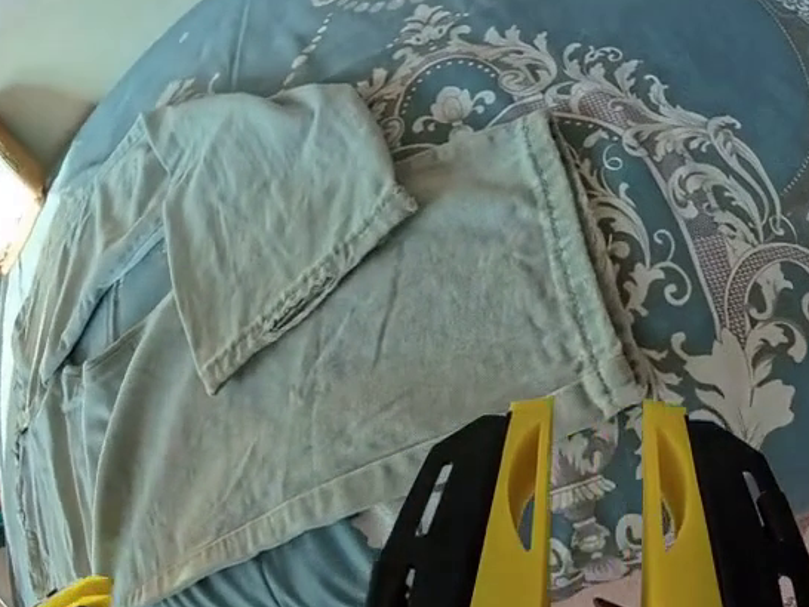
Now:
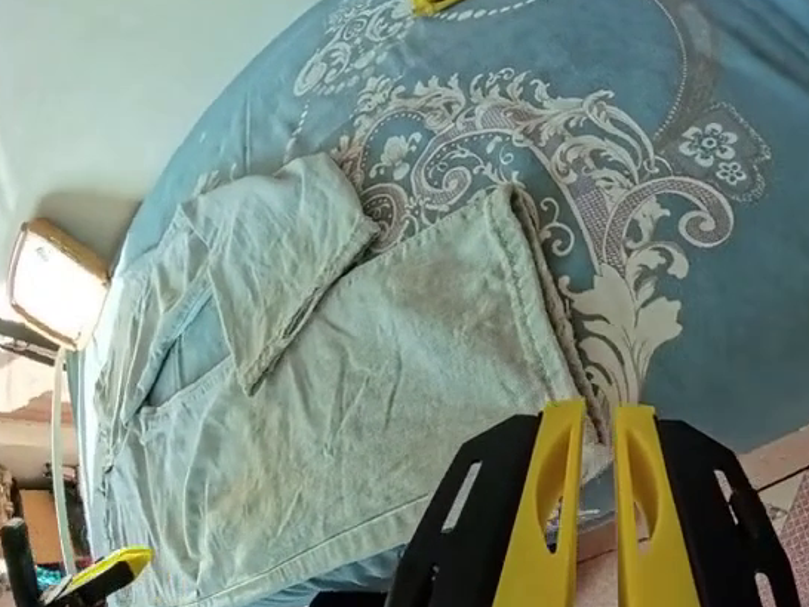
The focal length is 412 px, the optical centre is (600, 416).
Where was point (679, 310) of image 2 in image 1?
[793, 396]
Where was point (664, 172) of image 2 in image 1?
[789, 237]
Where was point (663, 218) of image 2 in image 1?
[785, 290]
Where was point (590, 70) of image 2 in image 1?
[714, 86]
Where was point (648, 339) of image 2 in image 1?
[761, 423]
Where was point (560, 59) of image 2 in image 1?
[680, 61]
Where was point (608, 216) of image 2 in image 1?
[729, 272]
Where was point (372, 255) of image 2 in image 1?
[404, 240]
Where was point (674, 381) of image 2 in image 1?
[778, 468]
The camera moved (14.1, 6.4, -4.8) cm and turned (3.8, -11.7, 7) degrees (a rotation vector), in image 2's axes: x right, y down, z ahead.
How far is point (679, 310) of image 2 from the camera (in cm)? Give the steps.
Match in image 1: (793, 396)
Lens distortion: too large to triangulate
Depth by eye: about 30.8 cm
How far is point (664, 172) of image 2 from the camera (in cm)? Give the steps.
Match in image 1: (789, 237)
Lens distortion: too large to triangulate
Depth by eye: about 32.2 cm
